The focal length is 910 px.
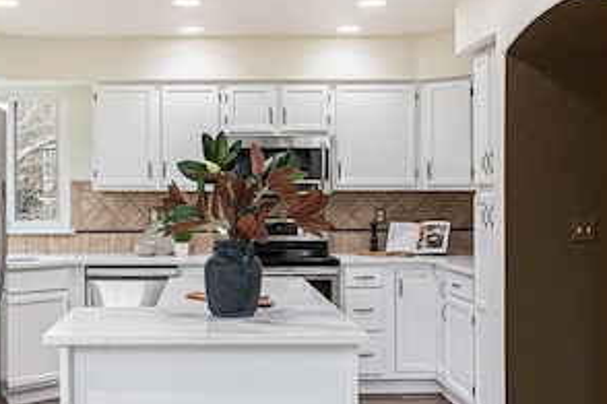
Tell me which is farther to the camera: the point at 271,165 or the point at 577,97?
the point at 577,97

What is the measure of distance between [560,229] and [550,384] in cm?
71

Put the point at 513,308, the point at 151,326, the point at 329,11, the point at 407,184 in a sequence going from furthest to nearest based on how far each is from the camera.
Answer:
the point at 407,184, the point at 329,11, the point at 513,308, the point at 151,326

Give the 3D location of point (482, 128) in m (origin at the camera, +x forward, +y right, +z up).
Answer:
(4.75, 0.90, 0.37)

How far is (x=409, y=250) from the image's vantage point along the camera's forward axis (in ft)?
20.5

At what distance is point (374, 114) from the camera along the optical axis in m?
6.14

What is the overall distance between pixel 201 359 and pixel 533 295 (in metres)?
2.08

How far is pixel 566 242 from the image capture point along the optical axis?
4316mm

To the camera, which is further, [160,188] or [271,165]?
[160,188]

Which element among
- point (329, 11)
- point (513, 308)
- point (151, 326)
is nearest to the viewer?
point (151, 326)

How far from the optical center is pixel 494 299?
14.6 ft

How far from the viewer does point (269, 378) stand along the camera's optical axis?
8.96ft

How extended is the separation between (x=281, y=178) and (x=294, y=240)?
3322 mm

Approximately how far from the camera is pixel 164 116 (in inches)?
238

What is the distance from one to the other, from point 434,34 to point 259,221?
352cm

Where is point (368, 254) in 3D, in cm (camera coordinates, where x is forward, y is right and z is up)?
(627, 43, -36)

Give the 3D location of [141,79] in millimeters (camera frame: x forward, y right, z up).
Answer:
(5998, -1080, 819)

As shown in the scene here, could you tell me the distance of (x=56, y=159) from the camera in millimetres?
6373

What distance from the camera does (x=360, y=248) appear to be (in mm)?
6508

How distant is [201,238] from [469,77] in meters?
2.15

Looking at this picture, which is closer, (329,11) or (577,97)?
(577,97)

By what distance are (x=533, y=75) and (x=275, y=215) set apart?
181 cm

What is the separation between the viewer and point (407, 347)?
19.3 ft
